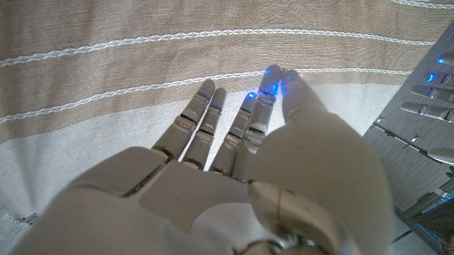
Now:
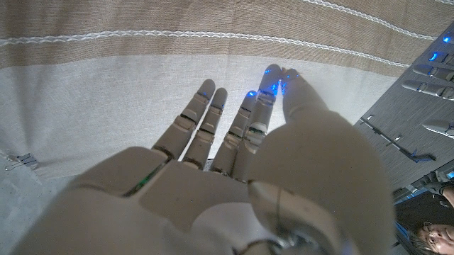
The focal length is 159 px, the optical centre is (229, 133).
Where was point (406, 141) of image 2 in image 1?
[425, 141]
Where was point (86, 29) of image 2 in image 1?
[76, 97]
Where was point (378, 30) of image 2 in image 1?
[371, 44]
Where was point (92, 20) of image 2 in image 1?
[82, 88]
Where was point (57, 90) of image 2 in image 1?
[55, 153]
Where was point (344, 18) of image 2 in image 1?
[333, 41]
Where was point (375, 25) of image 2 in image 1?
[367, 41]
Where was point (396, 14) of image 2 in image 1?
[388, 27]
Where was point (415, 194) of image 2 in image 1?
[446, 199]
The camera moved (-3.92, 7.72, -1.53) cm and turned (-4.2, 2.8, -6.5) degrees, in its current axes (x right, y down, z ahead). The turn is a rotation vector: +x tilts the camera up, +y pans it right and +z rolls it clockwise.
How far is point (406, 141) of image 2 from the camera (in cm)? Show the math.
In image 1: (425, 141)
Lens distortion: small
Without the rotation = (425, 141) rotated by (4.2, -2.8, 6.5) degrees = (404, 150)
Disparity in y = 150 - 141 = 9 px, too small to triangulate
Depth ~ 143.8 cm
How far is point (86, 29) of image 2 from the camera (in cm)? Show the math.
In image 1: (76, 97)
Lens distortion: small, but non-square pixels can throw off triangulation
Depth ~ 38.4 cm
